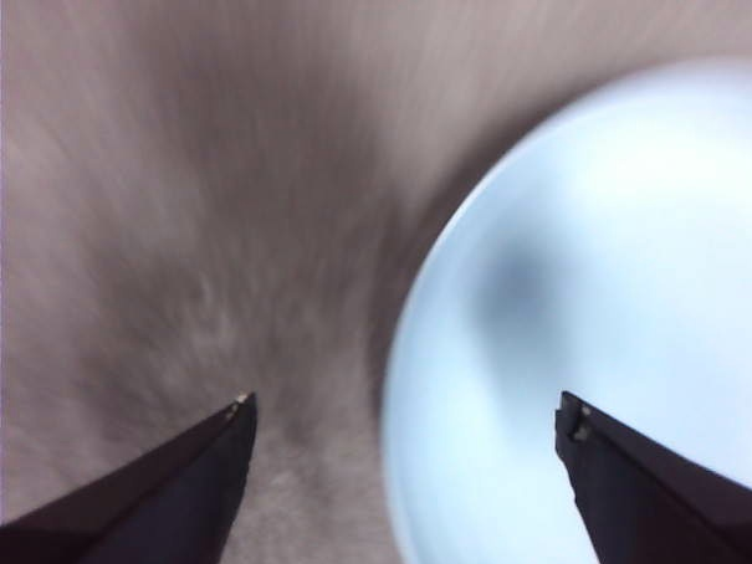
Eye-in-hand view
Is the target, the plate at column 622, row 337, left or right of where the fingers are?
right
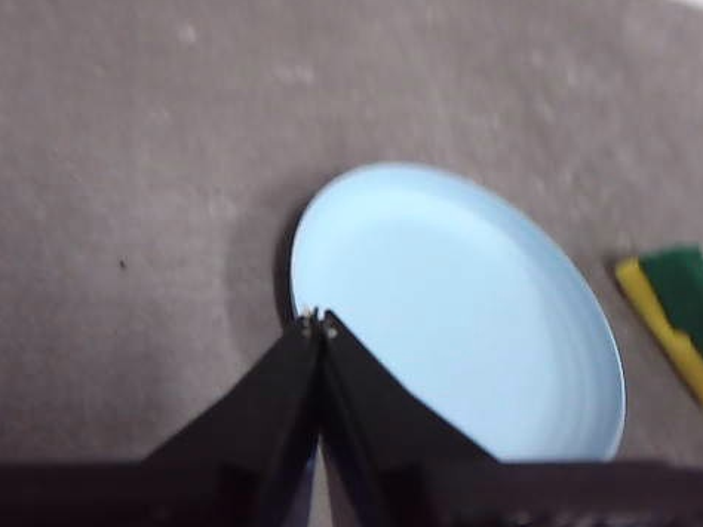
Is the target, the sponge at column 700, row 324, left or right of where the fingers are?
right
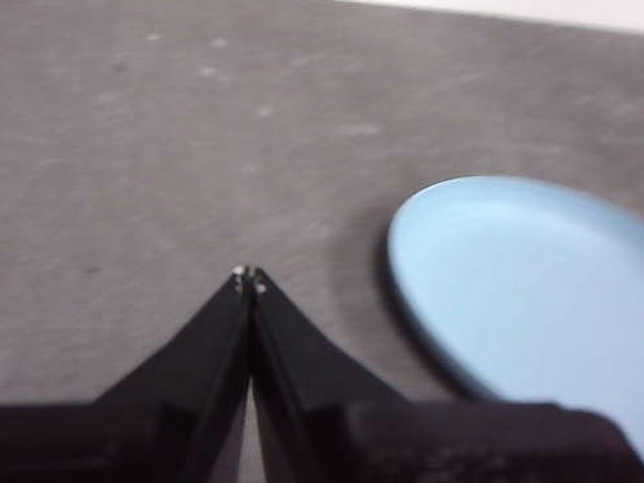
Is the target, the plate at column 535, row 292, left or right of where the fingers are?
right
